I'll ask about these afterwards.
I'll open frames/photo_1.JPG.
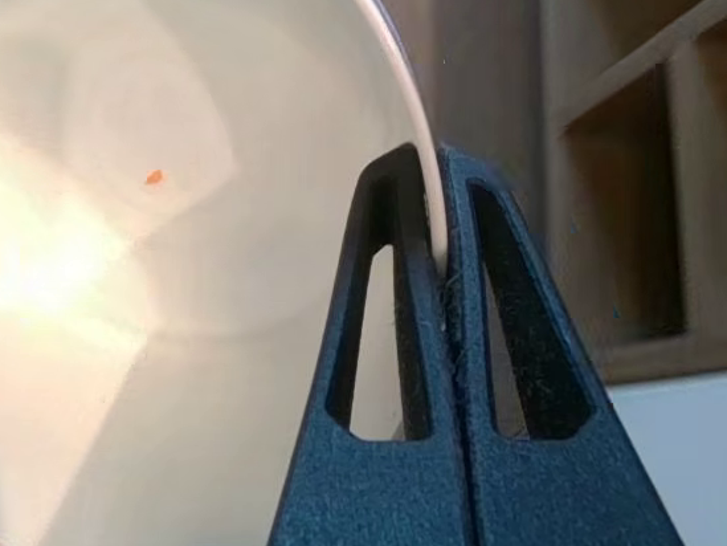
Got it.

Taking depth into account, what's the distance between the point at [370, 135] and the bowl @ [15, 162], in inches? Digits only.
2.9
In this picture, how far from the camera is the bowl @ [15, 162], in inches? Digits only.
6.5
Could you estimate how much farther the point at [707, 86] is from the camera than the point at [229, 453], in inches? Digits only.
12.6
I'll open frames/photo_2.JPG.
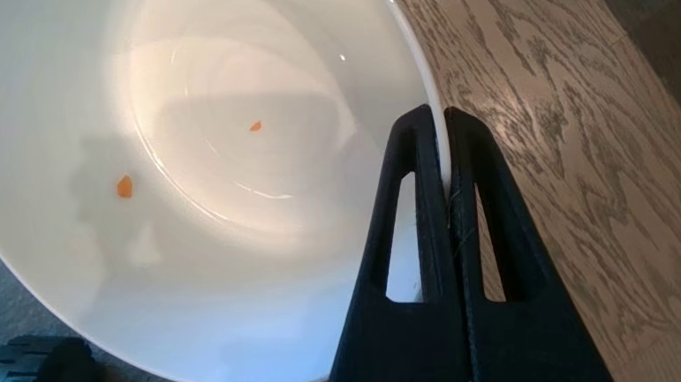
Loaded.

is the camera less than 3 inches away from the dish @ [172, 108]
no
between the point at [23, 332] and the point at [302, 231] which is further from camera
point at [23, 332]
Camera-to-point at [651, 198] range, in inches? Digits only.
24.2
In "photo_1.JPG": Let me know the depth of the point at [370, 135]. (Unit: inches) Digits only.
5.7
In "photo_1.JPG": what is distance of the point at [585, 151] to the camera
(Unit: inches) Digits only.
23.8
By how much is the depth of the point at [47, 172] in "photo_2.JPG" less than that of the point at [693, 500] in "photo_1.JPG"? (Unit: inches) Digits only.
11.4
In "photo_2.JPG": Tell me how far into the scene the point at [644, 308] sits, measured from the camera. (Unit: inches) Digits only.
24.7
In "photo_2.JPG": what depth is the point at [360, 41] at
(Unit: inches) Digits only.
5.7
